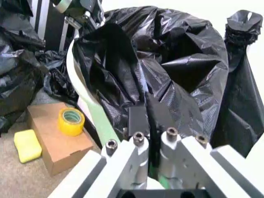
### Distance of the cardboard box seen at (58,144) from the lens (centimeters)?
55.3 cm.

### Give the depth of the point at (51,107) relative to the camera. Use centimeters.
69.8 cm.

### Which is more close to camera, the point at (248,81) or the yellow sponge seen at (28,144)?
The point at (248,81).

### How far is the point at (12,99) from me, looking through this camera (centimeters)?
51.6 cm.

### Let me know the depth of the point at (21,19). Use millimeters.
746 mm.

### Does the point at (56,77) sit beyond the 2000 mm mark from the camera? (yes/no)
No.

